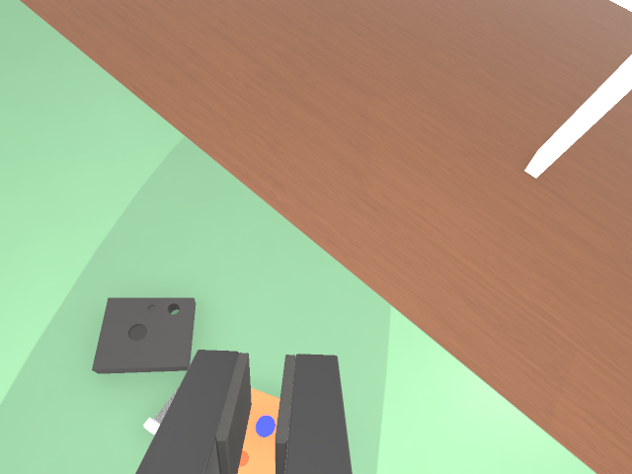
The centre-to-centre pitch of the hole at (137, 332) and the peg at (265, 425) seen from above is 14.1 centimeters.
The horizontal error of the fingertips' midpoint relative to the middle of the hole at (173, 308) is 13.0 centimeters.
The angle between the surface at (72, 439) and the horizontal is 0 deg.
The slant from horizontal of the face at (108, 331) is 0 deg.
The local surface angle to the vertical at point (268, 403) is 90 deg.
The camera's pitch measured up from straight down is 32 deg.
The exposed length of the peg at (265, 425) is 1.4 centimeters.
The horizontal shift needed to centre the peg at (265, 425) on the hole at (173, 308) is 13.5 centimeters.
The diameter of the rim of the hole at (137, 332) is 1.6 centimeters.
